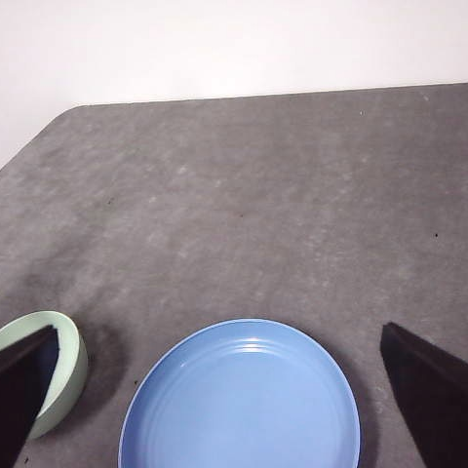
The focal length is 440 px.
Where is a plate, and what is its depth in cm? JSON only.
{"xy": [241, 400], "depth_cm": 39.2}
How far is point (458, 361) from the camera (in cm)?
9.8
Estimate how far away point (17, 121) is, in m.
1.122
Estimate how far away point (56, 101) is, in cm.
101.1
